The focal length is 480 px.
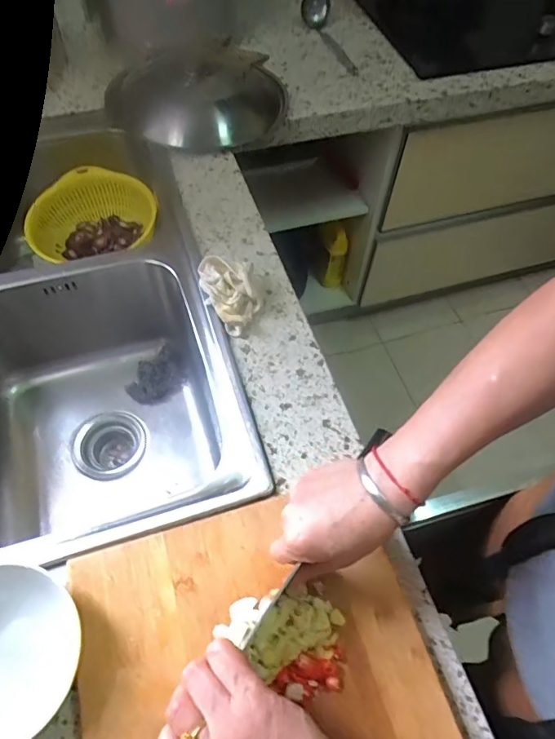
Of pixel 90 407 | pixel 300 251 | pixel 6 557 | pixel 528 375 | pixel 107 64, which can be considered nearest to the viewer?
pixel 528 375

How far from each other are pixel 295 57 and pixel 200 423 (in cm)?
76.4

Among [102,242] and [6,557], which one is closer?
[6,557]

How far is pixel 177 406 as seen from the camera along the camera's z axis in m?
0.786

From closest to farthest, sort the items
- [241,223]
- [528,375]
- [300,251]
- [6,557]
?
[528,375], [6,557], [241,223], [300,251]

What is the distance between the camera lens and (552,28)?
1.009 m

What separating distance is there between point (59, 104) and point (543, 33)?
98.6 centimetres

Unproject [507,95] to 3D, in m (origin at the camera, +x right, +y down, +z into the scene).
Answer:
(0.469, -0.558, 0.983)

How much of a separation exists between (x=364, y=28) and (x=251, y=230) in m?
0.657

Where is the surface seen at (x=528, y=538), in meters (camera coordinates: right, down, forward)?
(0.215, 0.145, 0.414)

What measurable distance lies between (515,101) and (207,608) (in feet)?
3.679

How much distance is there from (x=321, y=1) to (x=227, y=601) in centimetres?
110.0

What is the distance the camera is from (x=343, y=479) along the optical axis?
0.385 meters

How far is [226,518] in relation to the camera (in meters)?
0.473

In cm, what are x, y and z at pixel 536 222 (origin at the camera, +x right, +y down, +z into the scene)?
(75.2, -42.8, 140.0)

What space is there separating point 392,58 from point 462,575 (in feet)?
3.055

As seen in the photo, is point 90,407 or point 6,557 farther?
point 90,407

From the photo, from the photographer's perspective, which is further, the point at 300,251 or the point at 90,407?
the point at 300,251

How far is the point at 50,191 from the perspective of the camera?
83.6 centimetres

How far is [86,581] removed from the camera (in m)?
0.440

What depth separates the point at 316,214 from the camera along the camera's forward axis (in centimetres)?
126.2

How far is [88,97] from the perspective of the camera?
0.879 m

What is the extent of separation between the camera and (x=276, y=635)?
1.368 feet
